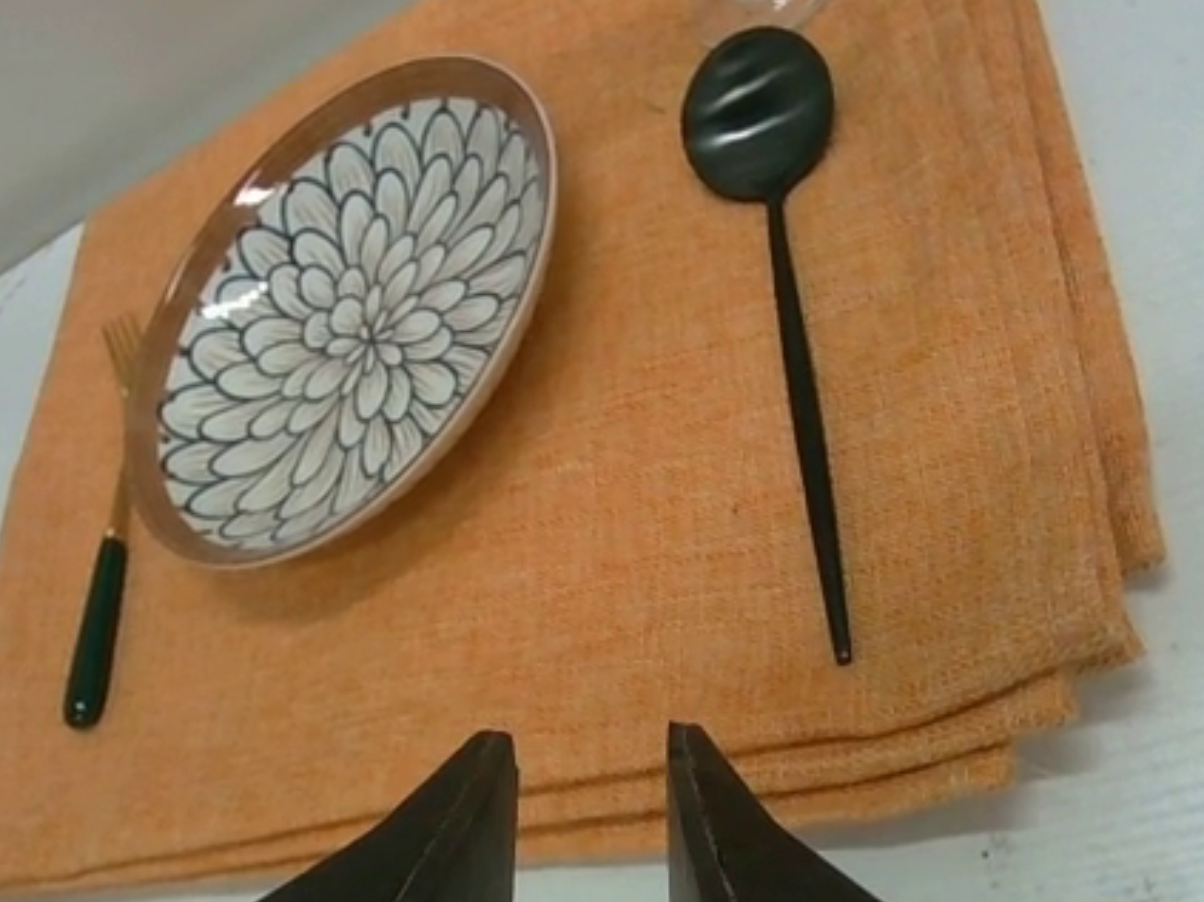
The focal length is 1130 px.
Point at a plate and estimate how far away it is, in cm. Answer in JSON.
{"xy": [342, 317], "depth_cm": 43.2}
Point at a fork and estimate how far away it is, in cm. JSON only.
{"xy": [89, 678], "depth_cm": 43.3}
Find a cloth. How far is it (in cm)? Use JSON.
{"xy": [596, 579], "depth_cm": 31.9}
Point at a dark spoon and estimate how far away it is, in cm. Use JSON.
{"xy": [758, 95], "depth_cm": 33.2}
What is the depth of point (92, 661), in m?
0.437
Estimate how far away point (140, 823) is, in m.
0.381
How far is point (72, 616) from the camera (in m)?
0.459
